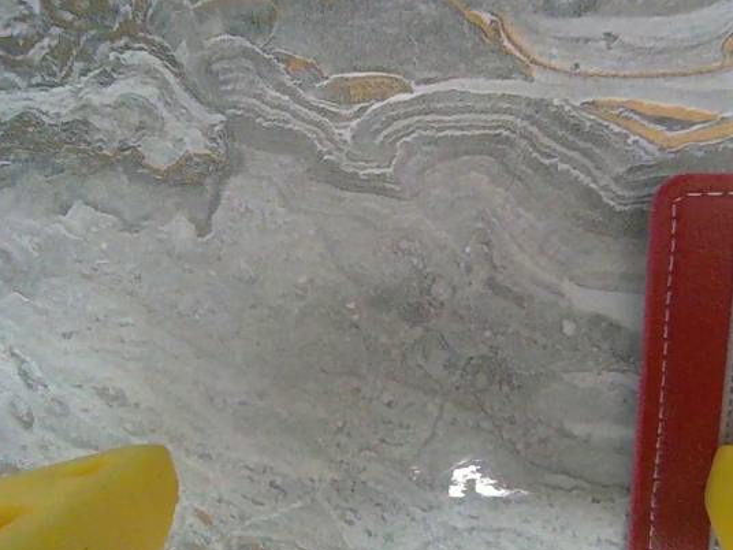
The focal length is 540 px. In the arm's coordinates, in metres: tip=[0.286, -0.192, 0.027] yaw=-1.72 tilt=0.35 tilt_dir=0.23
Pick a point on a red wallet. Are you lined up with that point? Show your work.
Red wallet: pixel (710, 219)
Spot straight below the gripper: (449, 445)
Error right in the picture ≈ 0.044 m
Error up in the picture ≈ 0.044 m
Picture right, in the arm's axes = (cos(yaw), sin(yaw)) = (cos(-1.72), sin(-1.72)) = (-0.149, -0.989)
Picture up, in the arm's axes = (-sin(yaw), cos(yaw)) = (0.989, -0.149)
Move = error right × picture right + error up × picture up = 0.044 × (-0.149, -0.989) + 0.044 × (0.989, -0.149) = (0.037, -0.050) m
Goal = tip + move = (0.286, -0.192) + (0.037, -0.050) = (0.323, -0.242) m
Length of the move = √(0.037² + (-0.050)²) = 0.062 m
Lined up (within 0.02 m)? 0.062 ≥ 0.02, so no
